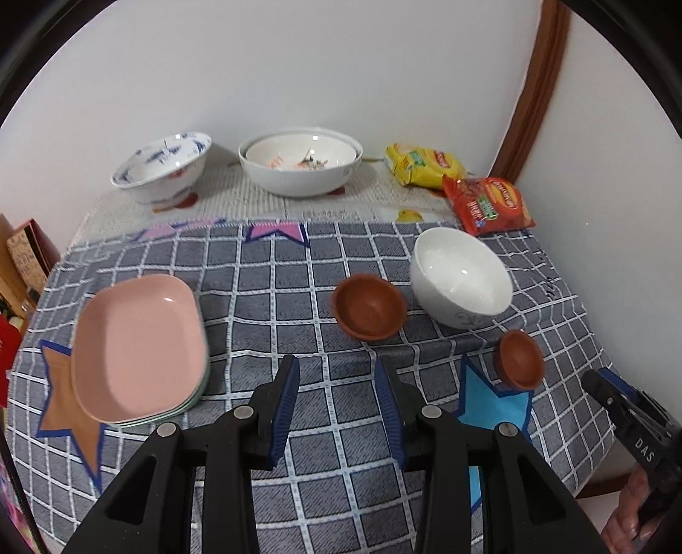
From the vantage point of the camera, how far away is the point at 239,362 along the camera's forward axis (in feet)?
0.69

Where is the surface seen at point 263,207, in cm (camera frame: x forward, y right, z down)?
(36.0, -10.7, -13.0)

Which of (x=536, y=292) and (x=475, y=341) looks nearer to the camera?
(x=475, y=341)

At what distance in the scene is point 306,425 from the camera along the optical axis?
0.654ft

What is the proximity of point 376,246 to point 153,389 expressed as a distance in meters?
0.30

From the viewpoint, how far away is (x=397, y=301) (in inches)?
9.99

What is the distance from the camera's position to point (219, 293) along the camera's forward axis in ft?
0.86

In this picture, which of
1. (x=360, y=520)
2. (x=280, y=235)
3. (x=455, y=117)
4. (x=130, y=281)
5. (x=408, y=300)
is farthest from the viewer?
(x=455, y=117)

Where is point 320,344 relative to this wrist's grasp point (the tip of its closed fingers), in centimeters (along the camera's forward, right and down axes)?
(11.3, -1.5, 1.0)

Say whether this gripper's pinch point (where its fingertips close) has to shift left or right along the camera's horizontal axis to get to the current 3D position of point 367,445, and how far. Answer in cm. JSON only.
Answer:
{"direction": "right", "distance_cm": 2.6}

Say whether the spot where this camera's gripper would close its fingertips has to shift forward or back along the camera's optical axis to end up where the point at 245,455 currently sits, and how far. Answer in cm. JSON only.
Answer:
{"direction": "back", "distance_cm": 6.9}

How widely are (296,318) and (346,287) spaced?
0.06m

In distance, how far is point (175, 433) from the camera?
0.202 feet

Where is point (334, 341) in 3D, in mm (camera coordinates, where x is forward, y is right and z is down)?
(249, -2, 43)

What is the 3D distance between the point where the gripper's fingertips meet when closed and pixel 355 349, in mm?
115

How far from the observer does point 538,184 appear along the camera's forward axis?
467 mm

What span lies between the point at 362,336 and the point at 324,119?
0.42 meters

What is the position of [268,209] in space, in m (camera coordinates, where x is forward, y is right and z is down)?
(0.358, -0.099, -0.127)

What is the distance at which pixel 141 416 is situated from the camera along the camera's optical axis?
149 mm

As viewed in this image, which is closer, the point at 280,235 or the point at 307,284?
the point at 307,284

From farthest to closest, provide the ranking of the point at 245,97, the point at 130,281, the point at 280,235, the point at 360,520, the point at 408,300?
1. the point at 245,97
2. the point at 280,235
3. the point at 408,300
4. the point at 130,281
5. the point at 360,520

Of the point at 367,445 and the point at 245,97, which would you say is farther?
the point at 245,97

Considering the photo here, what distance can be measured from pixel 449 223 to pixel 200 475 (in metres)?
0.44

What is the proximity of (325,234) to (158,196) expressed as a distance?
0.839ft

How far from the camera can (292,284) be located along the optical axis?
28.2cm

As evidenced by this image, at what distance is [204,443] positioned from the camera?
0.206ft

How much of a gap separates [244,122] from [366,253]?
1.135 feet
